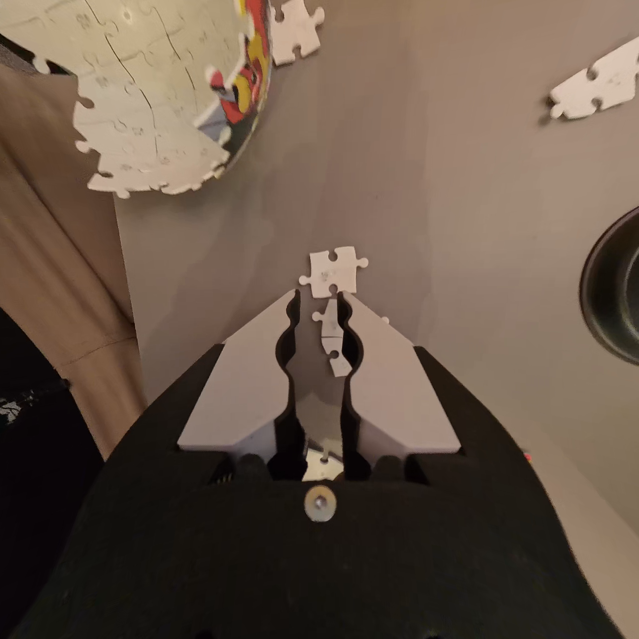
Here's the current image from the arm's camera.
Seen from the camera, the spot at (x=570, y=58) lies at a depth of 134 mm.
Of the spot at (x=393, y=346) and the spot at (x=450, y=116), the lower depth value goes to the spot at (x=393, y=346).
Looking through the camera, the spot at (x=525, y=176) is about 143 mm away.
